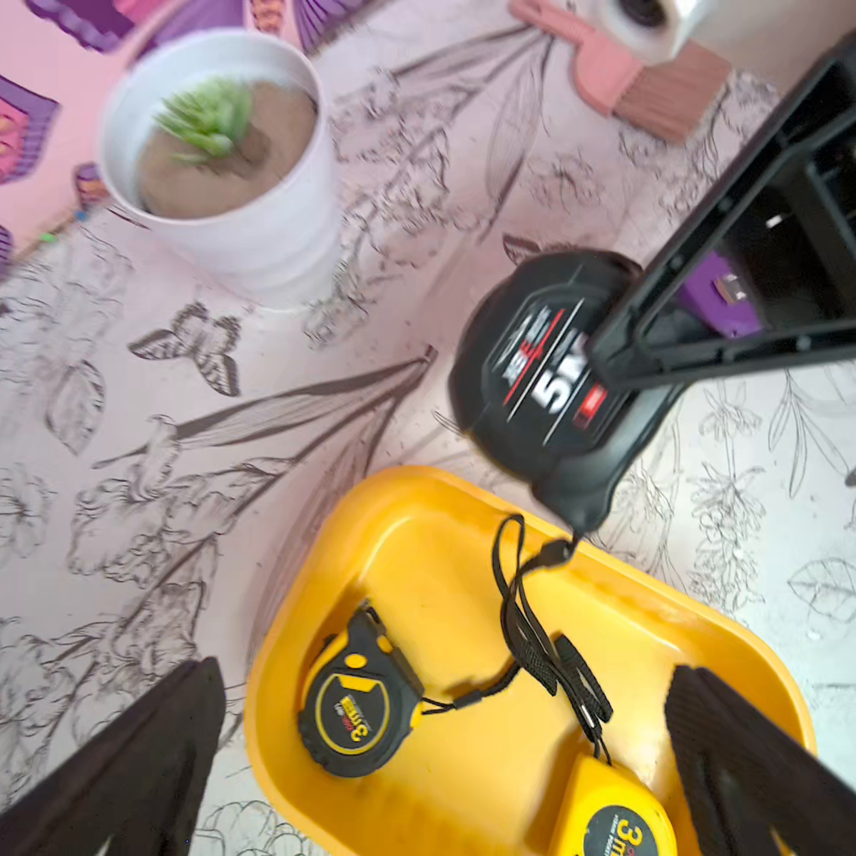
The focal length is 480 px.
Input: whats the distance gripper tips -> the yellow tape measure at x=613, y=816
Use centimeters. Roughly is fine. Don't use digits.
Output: Twenty-one centimetres
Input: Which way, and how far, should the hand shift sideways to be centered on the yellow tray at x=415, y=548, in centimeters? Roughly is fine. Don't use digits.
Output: Two centimetres to the left
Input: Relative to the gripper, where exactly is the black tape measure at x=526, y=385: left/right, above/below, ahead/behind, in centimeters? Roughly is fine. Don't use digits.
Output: Two centimetres to the right; three centimetres up; six centimetres forward
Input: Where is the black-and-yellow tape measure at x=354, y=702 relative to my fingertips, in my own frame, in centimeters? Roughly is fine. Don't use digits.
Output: Five centimetres to the left; fifteen centimetres down; ten centimetres forward
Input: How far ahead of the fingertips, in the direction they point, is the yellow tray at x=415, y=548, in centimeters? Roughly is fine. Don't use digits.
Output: Eighteen centimetres
